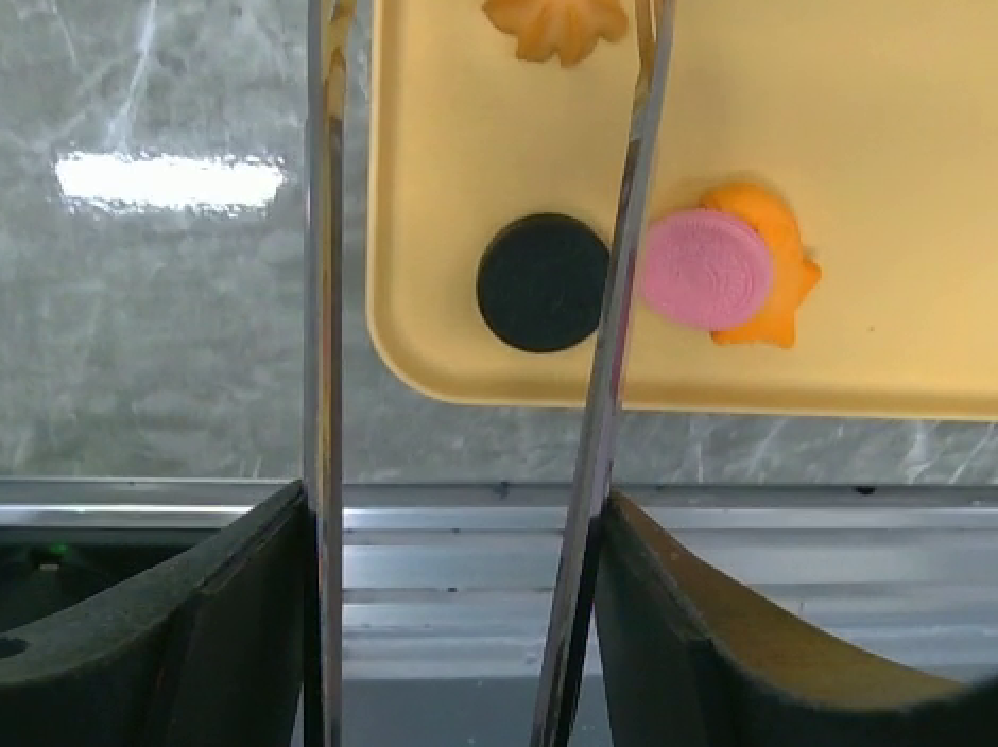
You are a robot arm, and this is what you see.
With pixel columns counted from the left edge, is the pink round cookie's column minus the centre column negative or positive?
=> Positive
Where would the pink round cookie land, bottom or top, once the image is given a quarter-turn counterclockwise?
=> Top
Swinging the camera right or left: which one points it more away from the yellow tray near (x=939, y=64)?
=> Left
